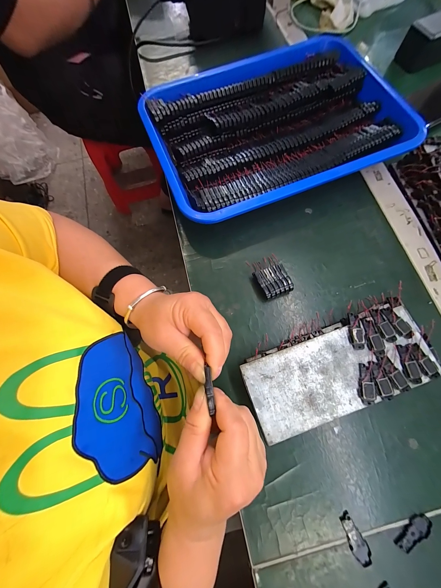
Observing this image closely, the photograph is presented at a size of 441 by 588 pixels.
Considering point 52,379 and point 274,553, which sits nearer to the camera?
point 52,379

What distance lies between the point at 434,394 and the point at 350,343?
0.116 metres

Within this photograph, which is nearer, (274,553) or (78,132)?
(274,553)

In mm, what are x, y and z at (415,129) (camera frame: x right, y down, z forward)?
(266, -224, 301)

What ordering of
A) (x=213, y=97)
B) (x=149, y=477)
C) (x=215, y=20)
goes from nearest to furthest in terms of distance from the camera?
(x=149, y=477) < (x=213, y=97) < (x=215, y=20)

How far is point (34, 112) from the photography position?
164.5 cm

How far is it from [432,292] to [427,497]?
224 millimetres

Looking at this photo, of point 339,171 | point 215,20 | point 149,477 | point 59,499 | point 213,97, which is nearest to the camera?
point 59,499

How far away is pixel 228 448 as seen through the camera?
0.516ft

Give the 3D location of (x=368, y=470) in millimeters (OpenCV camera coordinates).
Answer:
(153, 184, 230)

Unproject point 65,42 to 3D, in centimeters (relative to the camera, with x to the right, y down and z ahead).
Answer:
(-42.7, -69.1, 60.8)

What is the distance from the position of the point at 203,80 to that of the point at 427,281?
0.448m

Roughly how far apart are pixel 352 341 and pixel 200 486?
7.76 inches

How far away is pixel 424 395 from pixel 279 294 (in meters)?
0.195

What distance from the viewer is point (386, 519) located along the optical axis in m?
0.218

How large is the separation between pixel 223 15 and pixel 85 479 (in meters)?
0.731

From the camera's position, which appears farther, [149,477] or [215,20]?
[215,20]

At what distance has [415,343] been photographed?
9.37 inches

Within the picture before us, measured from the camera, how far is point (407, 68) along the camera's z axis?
40.7cm

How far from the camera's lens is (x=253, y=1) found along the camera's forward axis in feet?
1.318

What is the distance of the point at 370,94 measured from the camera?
0.341m

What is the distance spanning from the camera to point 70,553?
0.142 m

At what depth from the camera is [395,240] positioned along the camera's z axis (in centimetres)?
30.7
